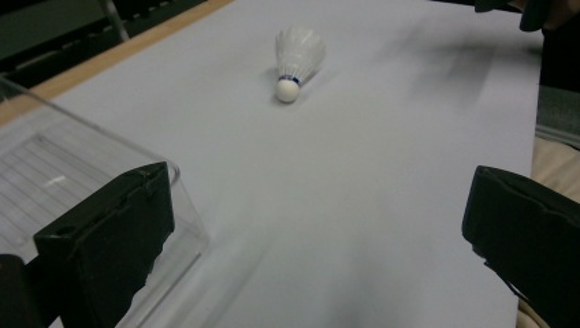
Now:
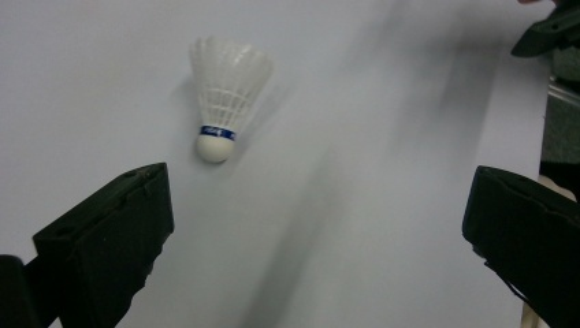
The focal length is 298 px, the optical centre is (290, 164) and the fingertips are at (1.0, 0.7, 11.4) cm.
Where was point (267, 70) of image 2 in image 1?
[322, 49]
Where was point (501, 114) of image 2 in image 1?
[498, 81]
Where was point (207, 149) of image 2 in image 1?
[282, 91]
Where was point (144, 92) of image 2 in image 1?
[243, 74]
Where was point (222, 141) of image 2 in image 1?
[292, 85]
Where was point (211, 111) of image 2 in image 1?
[286, 68]
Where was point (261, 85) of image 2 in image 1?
[319, 59]
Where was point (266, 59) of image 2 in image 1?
[322, 41]
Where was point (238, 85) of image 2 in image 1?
[304, 52]
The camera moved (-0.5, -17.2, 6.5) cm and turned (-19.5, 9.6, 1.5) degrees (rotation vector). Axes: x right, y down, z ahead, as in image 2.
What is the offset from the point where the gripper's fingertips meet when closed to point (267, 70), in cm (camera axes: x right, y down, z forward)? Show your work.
Match in image 1: (322, 49)
Lens distortion: small
Corrected for the turn = (322, 49) rotated by (19.5, -9.6, -1.5) degrees = (268, -91)
Parallax in y = -91 − 70 = -161 px
Pixels from centre = -91 − 164 = -255 px
Depth = (focal length × move down − pixels from centre × move ahead) / parallax = (298 × (-17.2) − (-255) × 6.5) / (-161) = (-5125.6 − (-1657.5)) / (-161) = -3468.1 / (-161) = 21.5 cm
Right of the camera = (x − centre x) × depth / focal length = (267 − 290) × 21.5 / 298 = -1.7 cm
Down from the camera = (y − centre y) × depth / focal length = (70 − 164) × 21.5 / 298 = -6.8 cm
From the fingertips = (right, down, depth) − fingertips = (-1.7, -6.8, 21.5) − (1.0, 0.7, 11.4) = (-2.7, -7.5, 10.1) cm
Is that point where the fingertips would close? no
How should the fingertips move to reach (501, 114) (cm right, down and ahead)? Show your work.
Match in image 1: (498, 81)
Lens distortion: small
Corrected for the turn = (498, 81) rotated by (19.5, -9.6, -1.5) degrees = (454, -34)
Parallax in y = -34 − 114 = -148 px
Pixels from centre = -34 − 164 = -198 px
Depth = (focal length × move down − pixels from centre × move ahead) / parallax = (298 × (-17.2) − (-198) × 6.5) / (-148) = (-5125.6 − (-1287)) / (-148) = -3838.6 / (-148) = 25.9 cm
Right of the camera ≈ 18.6 cm
Down from the camera ≈ -4.4 cm
From the fingertips = (right, down, depth) − fingertips = (18.6, -4.4, 25.9) − (1.0, 0.7, 11.4) = (17.6, -5.1, 14.5) cm
Is that point where the fingertips would close? no
